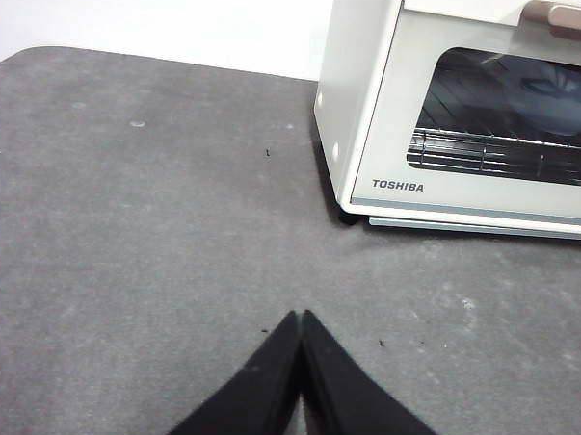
How long would a straight line from pixel (141, 300) to pixel (18, 314) be? [cm]
6.7 cm
Is pixel (141, 300) more than 40 cm from where the picture was taken?
Nope
Estimate the distance that separates pixel (261, 28) and pixel (265, 31). [cm]
0.7 cm
I need to know which is nearer the camera, pixel (410, 176) or pixel (187, 182).
Pixel (410, 176)
Is the camera more than 50 cm away from pixel (18, 314)?
Nope
Tell me how far it is between pixel (187, 182) and pixel (410, 176). [cm]
19.9 cm
